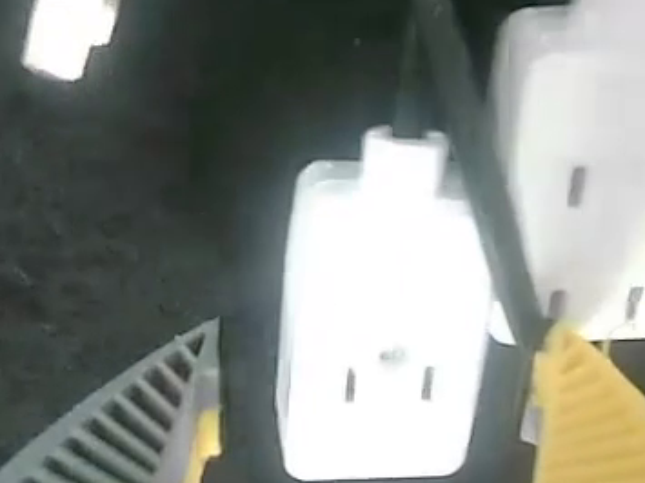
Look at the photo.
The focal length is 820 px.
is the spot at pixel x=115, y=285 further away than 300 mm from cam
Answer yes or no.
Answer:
no
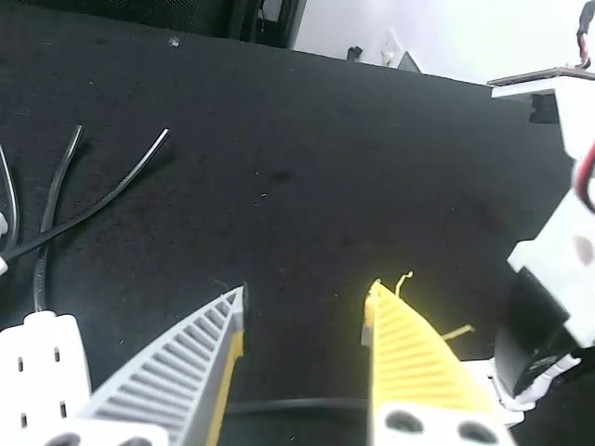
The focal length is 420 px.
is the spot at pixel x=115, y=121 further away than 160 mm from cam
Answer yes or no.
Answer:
yes
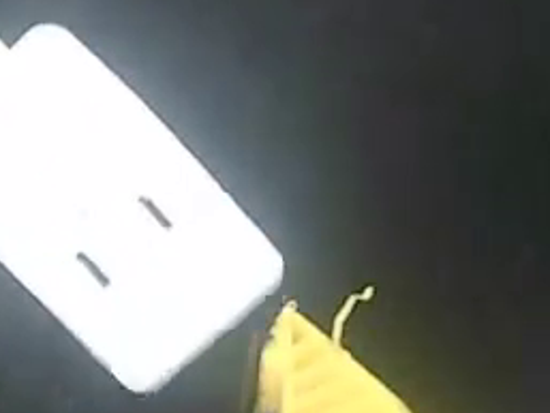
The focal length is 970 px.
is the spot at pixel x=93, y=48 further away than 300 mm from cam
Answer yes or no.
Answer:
no
